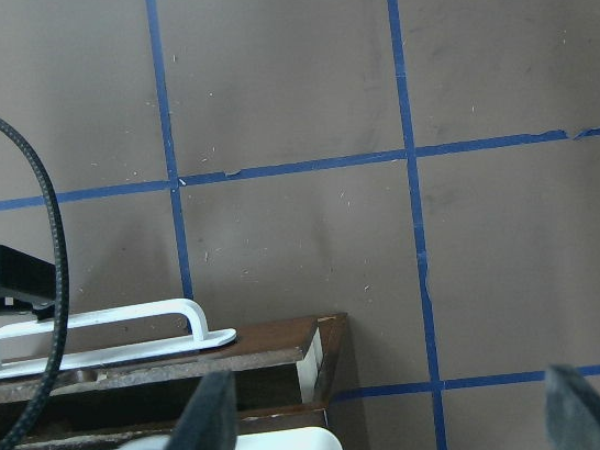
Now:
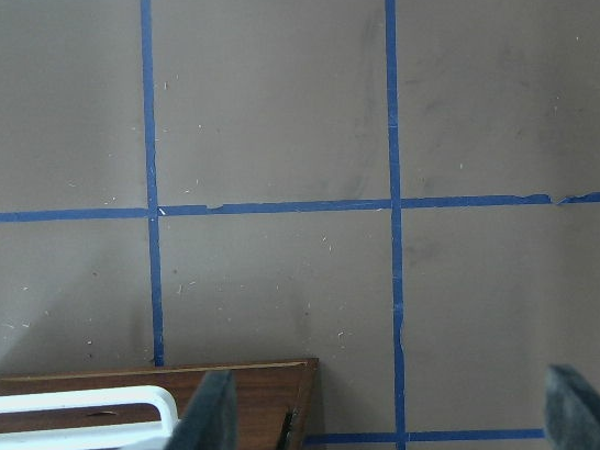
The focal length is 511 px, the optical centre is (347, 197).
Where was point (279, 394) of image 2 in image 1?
hidden
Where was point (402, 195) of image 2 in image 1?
[416, 144]
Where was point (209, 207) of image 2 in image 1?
[227, 174]
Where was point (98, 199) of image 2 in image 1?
[120, 175]
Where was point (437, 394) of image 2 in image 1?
[469, 340]
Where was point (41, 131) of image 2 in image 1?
[60, 114]
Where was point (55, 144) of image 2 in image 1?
[74, 126]
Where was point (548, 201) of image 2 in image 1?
[564, 136]
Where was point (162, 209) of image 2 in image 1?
[182, 179]
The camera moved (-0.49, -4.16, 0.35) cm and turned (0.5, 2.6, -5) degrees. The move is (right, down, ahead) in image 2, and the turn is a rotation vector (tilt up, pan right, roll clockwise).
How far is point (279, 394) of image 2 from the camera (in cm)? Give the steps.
Same point in image 1: hidden, so can't triangulate
Depth ≈ 44.1 cm
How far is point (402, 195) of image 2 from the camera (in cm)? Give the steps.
Same point in image 1: (416, 144)
Lens distortion: small
Corrected for the turn = (416, 144) rotated by (-0.5, -2.6, 5) degrees = (397, 154)
Disparity in y = 154 - 195 = -41 px
Pixels from centre = 154 - 197 = -43 px
Depth = (focal length · move down - pixels from centre · move ahead) / disparity = (511 · (-4.16) - (-43) · 0.35) / (-41) = (-2125.76 - (-15.05)) / (-41) = -2110.71 / (-41) = 51.5 cm
